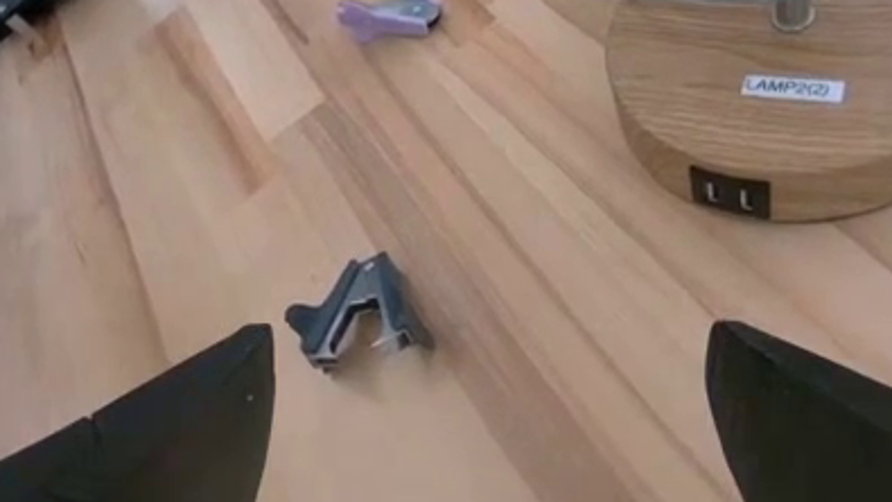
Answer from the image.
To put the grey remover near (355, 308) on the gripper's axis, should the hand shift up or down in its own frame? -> Down
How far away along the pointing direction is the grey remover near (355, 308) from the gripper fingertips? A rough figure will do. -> 18 cm
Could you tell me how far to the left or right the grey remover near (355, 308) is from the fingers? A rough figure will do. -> Left 4 cm
